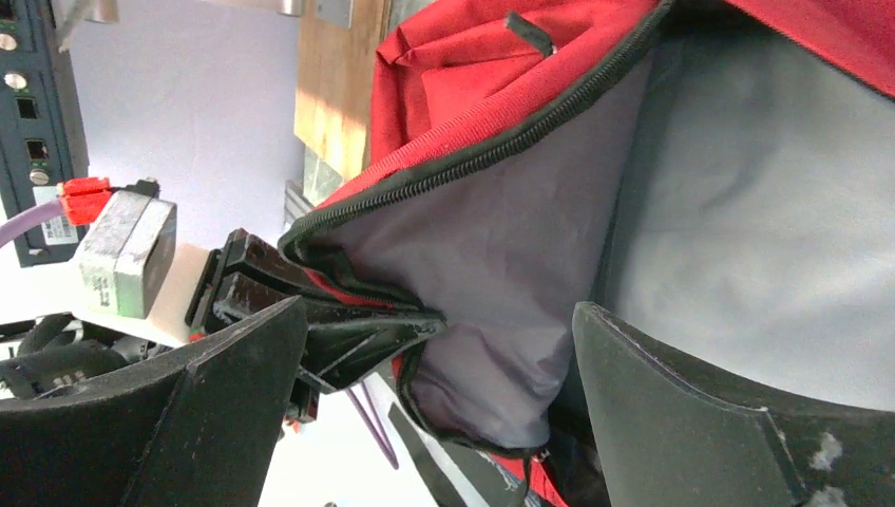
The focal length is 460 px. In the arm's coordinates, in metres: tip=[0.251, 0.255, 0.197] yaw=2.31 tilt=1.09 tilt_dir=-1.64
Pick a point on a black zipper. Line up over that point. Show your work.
Black zipper: at (635, 44)
Where the gripper would land: (689, 253)
Error right in the image ≈ 0.013 m (measured in the arm's xy plane; from this camera angle, the point appears left of the landing spot)
Error up in the image ≈ 0.091 m
Image right, in the arm's axes = (cos(yaw), sin(yaw)) = (cos(2.31), sin(2.31)) = (-0.674, 0.739)
Image up, in the arm's axes = (-sin(yaw), cos(yaw)) = (-0.739, -0.674)
Move = error right × image right + error up × image up = 0.013 × (-0.674, 0.739) + 0.091 × (-0.739, -0.674) = (-0.076, -0.052) m
Target = tip + move = (0.251, 0.255) + (-0.076, -0.052) = (0.175, 0.203) m
Distance to move = √((-0.076)² + (-0.052)²) = 0.092 m
Lined up before moving (within 0.02 m)? 0.092 ≥ 0.02, so no
